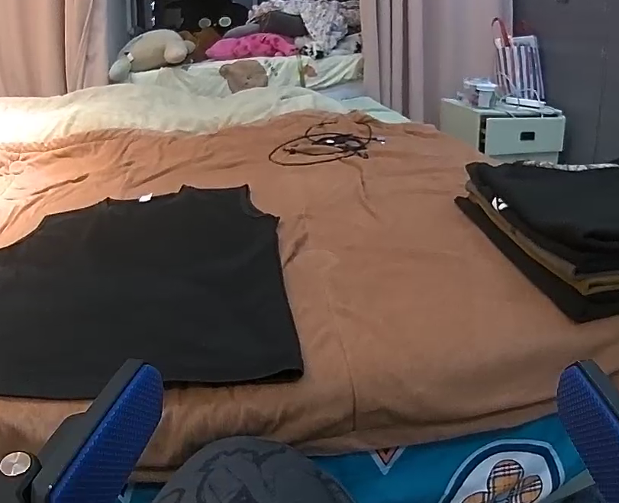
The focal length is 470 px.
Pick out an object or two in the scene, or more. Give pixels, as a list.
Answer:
- white nightstand [523,130]
- brown bedspread [390,264]

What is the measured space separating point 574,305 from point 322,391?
22.9 centimetres

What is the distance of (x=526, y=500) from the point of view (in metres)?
0.42

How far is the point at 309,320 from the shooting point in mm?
395

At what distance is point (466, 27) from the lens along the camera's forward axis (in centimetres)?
172.2

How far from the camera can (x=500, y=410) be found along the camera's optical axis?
362 mm

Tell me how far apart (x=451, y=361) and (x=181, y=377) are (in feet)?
0.66

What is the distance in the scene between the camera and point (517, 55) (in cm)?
174.0

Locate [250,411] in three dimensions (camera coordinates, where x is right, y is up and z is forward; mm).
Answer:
(-42, -111, 320)

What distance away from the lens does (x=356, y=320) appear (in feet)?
1.28

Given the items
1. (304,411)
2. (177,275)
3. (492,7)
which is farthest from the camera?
(492,7)

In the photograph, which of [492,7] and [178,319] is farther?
[492,7]

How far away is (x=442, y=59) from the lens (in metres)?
1.77

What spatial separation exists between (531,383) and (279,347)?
0.21 meters

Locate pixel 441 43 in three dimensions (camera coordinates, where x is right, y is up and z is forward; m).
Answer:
(0.515, 0.830, 1.740)

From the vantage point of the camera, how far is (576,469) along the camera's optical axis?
1.345ft

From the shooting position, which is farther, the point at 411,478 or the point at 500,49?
the point at 500,49

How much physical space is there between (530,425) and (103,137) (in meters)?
1.22
